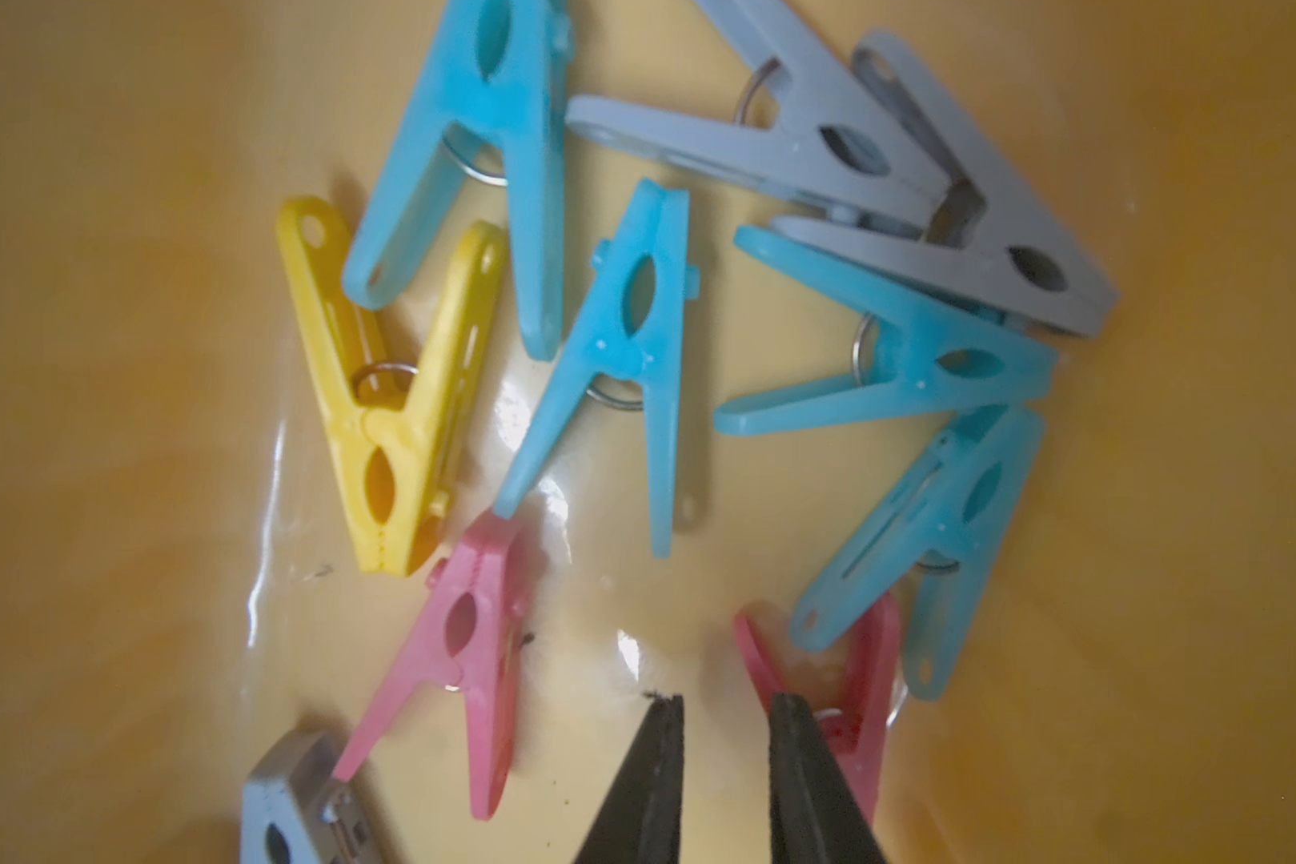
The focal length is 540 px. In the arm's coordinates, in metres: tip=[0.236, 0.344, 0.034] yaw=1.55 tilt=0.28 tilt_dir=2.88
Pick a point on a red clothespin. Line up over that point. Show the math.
Red clothespin: at (875, 669)
Where the gripper would land: (725, 668)
Gap right in the picture ~ 0.028 m
Gap up in the picture ~ 0.003 m
Picture right, in the arm's axes = (cos(yaw), sin(yaw)) = (cos(1.55), sin(1.55)) = (0.021, 1.000)
Picture up, in the arm's axes = (-sin(yaw), cos(yaw)) = (-1.000, 0.021)
Move = gap right * picture right + gap up * picture up = 0.028 * (0.021, 1.000) + 0.003 * (-1.000, 0.021) = (-0.002, 0.028) m
New position = tip + move = (0.236, 0.344) + (-0.002, 0.028) = (0.234, 0.372) m
Length of the move = sqrt((-0.002)**2 + 0.028**2) = 0.028 m
Lined up already (within 0.02 m)? 0.028 >= 0.02, so no
